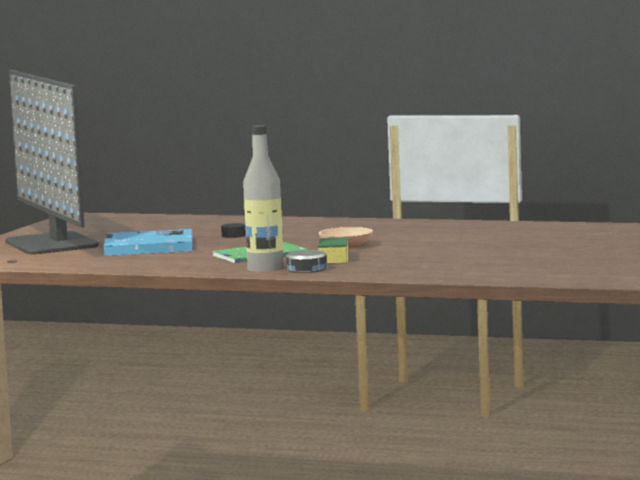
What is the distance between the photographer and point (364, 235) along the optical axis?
4863mm

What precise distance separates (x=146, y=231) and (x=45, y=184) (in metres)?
0.25

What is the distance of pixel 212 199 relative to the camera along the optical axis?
7.97 metres

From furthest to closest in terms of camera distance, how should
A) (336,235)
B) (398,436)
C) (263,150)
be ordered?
(398,436)
(336,235)
(263,150)

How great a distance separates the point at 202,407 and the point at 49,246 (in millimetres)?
1945

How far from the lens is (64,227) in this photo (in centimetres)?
507.8

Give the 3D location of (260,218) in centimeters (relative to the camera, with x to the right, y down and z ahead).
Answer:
(-12.3, -4.5, 462.2)

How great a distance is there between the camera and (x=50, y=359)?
764.8cm

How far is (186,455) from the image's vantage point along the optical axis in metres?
6.32

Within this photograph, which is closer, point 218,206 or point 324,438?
point 324,438

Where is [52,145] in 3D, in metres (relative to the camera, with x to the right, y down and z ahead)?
(-0.599, -0.211, 4.993)

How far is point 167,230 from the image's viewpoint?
508.0cm

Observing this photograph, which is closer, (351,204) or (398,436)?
(398,436)

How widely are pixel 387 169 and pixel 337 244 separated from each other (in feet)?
10.01

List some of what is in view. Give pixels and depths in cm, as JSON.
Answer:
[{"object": "bottle", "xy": [263, 209], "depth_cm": 461.8}, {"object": "bowl", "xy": [349, 232], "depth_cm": 495.7}]

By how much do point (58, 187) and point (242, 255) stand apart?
0.48m

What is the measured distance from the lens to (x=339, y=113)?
775.1 centimetres

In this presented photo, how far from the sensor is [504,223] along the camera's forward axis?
5.12 m
